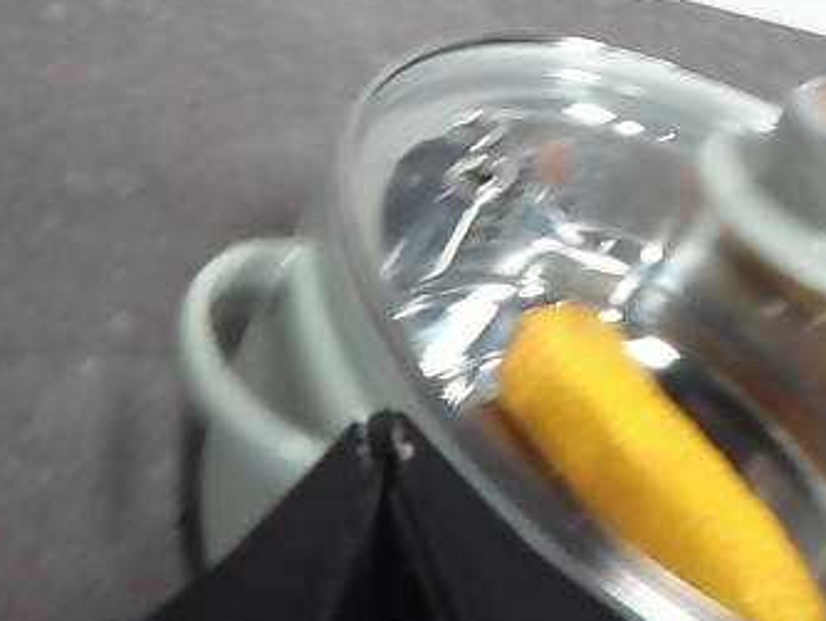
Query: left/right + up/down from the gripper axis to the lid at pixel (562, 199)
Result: Move the gripper 6.2 centimeters to the right and 5.6 centimeters down.
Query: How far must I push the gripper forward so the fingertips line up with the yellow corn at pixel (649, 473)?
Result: About 16.3 centimeters, forward only.
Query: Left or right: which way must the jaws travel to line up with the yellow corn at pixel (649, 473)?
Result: My answer: right.
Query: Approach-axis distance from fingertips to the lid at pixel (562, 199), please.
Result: 25.1 centimeters forward.
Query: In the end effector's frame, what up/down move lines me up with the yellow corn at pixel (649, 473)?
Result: It's 10.9 centimeters down in the gripper's frame.
